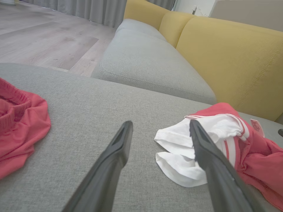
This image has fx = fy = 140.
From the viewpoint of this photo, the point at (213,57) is 82 cm away.
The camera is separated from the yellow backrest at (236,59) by 63 cm.
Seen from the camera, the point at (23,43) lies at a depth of 138 cm.
